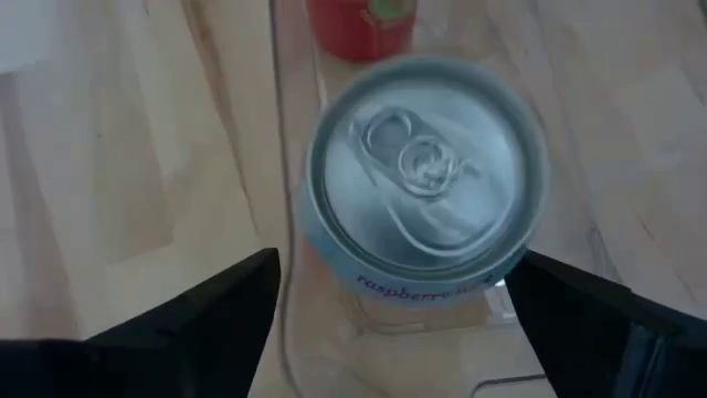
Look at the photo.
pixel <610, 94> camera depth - 0.207 metres
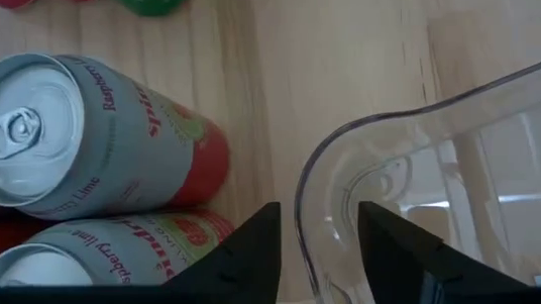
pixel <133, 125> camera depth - 0.129 metres
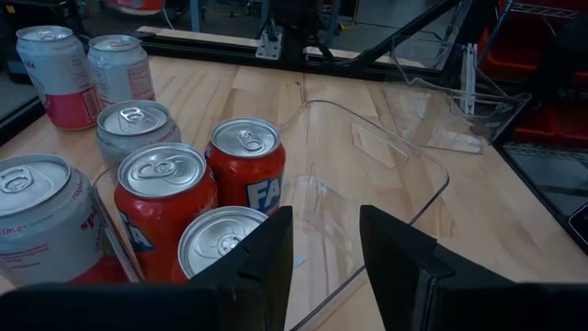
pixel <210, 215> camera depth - 0.170 metres
